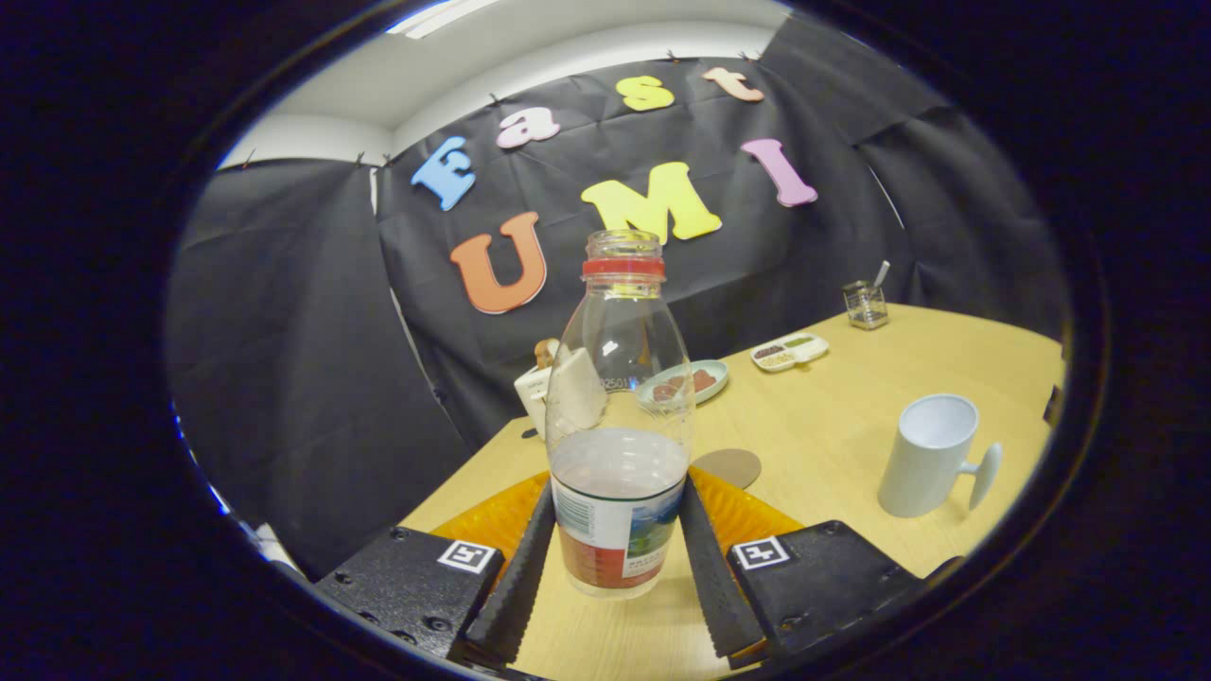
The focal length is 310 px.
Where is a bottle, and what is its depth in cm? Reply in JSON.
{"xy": [620, 389], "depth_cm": 10.1}
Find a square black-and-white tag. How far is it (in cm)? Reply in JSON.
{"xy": [465, 556], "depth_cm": 6.1}
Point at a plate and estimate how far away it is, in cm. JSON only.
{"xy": [708, 365], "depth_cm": 67.3}
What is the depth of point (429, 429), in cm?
84.6
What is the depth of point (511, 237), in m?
0.849
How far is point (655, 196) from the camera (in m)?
0.788
